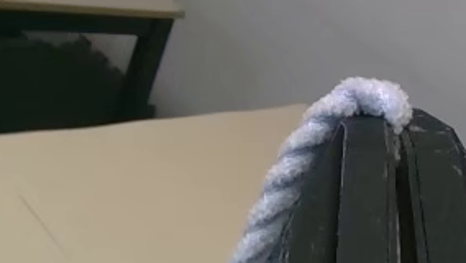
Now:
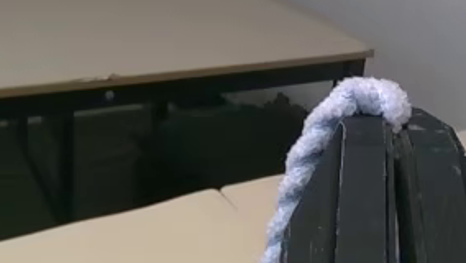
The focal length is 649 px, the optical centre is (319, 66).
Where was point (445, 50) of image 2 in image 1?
[258, 25]
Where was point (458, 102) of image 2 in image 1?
[261, 79]
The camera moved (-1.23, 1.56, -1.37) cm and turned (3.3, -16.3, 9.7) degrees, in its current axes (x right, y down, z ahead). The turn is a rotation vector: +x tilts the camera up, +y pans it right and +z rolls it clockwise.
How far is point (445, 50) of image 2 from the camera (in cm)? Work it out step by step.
In image 1: (258, 25)
Lens distortion: small
Without the rotation = (258, 25) rotated by (-3.3, 16.3, -9.7) degrees = (440, 57)
Shift in y = 57 − 50 = 7 px, too small to triangulate
Depth ≈ 126.4 cm
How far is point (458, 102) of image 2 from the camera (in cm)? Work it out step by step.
In image 1: (261, 79)
Lens distortion: small
Without the rotation = (261, 79) rotated by (-3.3, 16.3, -9.7) degrees = (453, 111)
Shift in y = 111 − 102 = 9 px, too small to triangulate
Depth ≈ 126.2 cm
